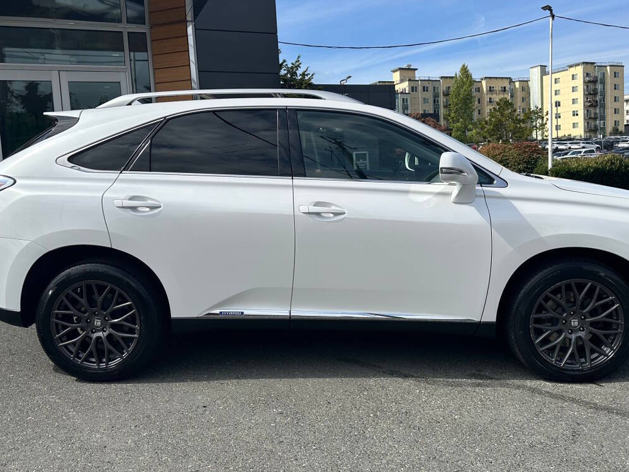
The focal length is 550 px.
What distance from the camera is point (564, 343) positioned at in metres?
3.35

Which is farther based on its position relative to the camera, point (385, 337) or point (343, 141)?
point (385, 337)

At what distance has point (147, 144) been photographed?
3.57 metres

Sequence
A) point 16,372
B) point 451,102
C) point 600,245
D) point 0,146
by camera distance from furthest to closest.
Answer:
point 451,102 > point 0,146 > point 16,372 > point 600,245

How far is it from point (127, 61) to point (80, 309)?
6.56m

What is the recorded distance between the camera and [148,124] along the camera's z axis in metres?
3.61

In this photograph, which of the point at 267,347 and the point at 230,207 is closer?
the point at 230,207

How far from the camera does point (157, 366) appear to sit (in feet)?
12.6

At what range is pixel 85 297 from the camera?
11.4 feet

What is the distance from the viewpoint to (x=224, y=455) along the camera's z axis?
2.72 metres

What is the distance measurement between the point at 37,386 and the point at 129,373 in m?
0.61

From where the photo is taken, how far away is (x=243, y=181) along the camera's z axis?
3441 millimetres

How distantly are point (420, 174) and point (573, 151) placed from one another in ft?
183

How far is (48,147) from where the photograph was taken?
11.7 ft

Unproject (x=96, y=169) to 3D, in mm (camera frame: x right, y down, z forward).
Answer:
(-1373, -420, 3527)

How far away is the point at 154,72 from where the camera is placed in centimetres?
905

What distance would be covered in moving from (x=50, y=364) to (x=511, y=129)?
4173 centimetres

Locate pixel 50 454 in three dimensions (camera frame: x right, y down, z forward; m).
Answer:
(-1.30, 1.07, 2.80)

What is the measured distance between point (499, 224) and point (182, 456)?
2156mm

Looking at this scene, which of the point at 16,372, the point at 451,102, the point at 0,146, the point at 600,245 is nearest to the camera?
the point at 600,245

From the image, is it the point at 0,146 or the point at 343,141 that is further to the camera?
the point at 0,146

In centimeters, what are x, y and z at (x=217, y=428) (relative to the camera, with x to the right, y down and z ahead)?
(-51, 102, 299)

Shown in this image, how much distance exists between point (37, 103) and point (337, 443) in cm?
795
